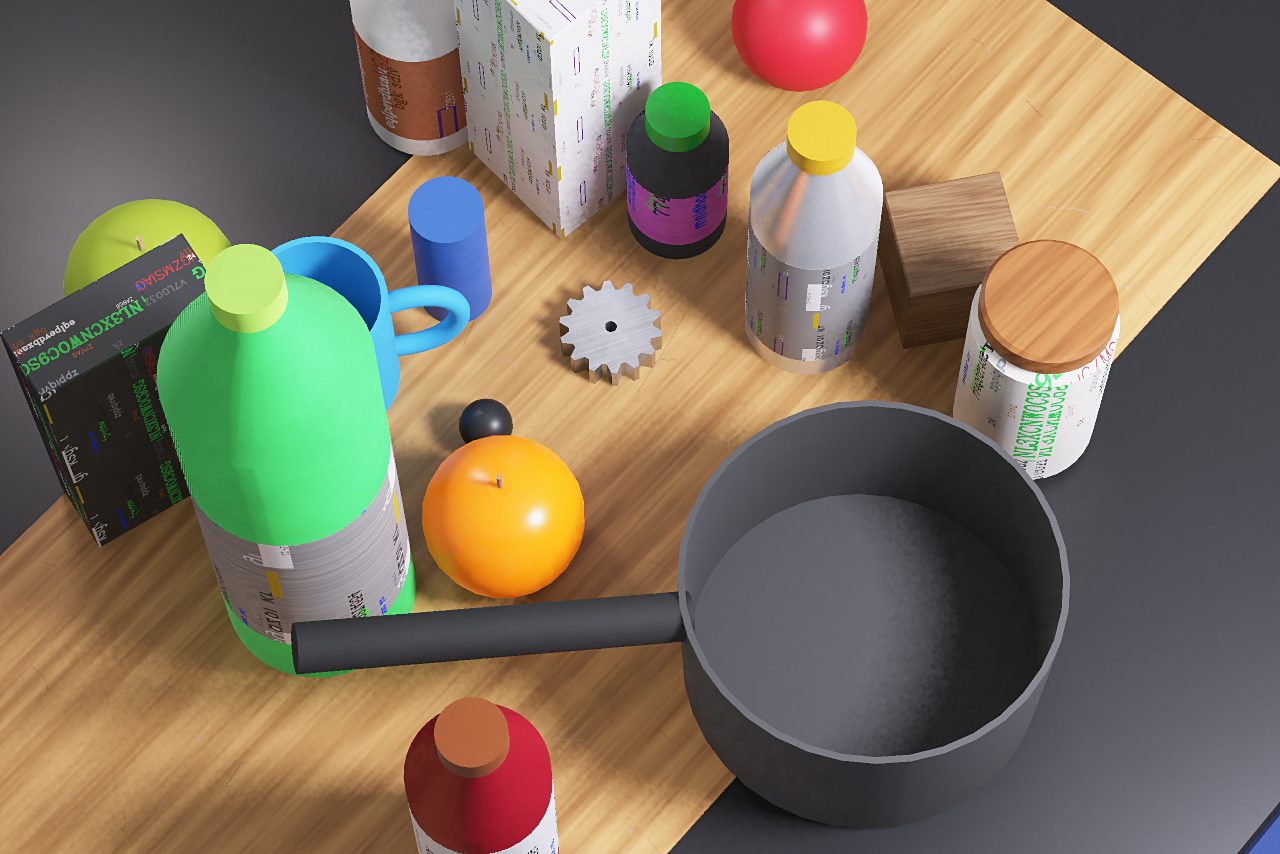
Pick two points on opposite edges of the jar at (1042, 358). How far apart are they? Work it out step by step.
Actual size ≈ 6.5 cm
Opposite edges: (966, 338), (1107, 376)
Size in pixels = √((1107 − 966)² + (376 − 338)²) = 146 px
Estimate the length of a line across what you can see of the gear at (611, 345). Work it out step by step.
Actual size ≈ 5.2 cm
Opposite edges: (607, 281), (614, 385)
Size in pixels = √((614 − 607)² + (385 − 281)²) = 104 px
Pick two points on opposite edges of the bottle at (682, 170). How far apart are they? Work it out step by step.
Actual size ≈ 4.7 cm
Opposite edges: (627, 170), (728, 170)
Size in pixels = 728 − 627 = 101 px
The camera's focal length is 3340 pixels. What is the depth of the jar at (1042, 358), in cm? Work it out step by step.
Depth = focal length × actual size / size in pixels = 3340 × 6.5 / 146 = 148.7 cm
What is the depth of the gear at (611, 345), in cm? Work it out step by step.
Depth = focal length × actual size / size in pixels = 3340 × 5.2 / 104 = 167.0 cm
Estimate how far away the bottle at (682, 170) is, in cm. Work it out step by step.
Depth = focal length × actual size / size in pixels = 3340 × 4.7 / 101 = 155.4 cm
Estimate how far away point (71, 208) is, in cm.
163.7
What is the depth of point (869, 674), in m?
1.52
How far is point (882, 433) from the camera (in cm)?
150.5
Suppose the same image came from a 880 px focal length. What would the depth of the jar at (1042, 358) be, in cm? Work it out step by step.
Depth = focal length × actual size / size in pixels = 880 × 6.5 / 146 = 39.2 cm
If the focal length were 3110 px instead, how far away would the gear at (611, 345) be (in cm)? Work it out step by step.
Depth = focal length × actual size / size in pixels = 3110 × 5.2 / 104 = 155.5 cm
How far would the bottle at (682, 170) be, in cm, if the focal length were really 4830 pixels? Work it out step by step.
Depth = focal length × actual size / size in pixels = 4830 × 4.7 / 101 = 224.8 cm
